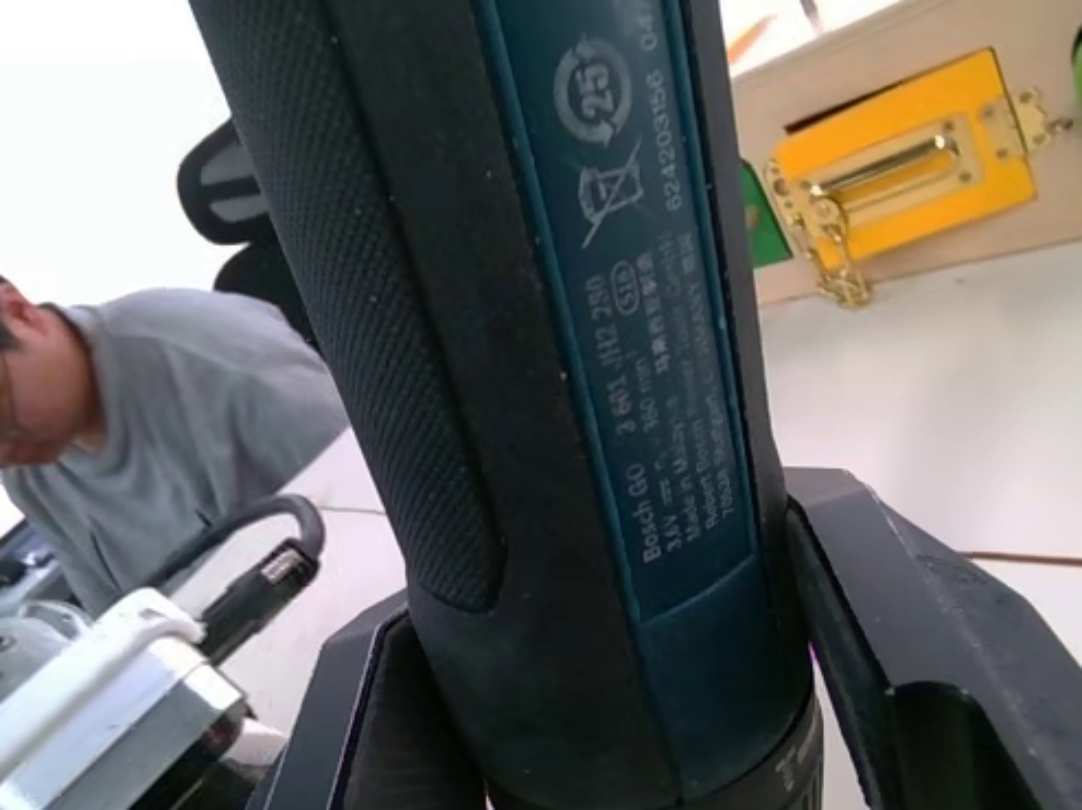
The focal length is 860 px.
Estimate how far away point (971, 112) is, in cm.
33.4
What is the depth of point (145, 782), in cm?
15.1
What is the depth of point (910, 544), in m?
0.068
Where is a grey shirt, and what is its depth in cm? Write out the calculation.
Pixel: (217, 397)
Edges: (19, 504), (283, 320)
Size in the image = √((283 - 19)² + (504 - 320)²) = 322 px
Real size ≈ 36.5 cm
Distance = focal length × real size / size in the image = 860 × 36.5 / 322 = 97.5 cm
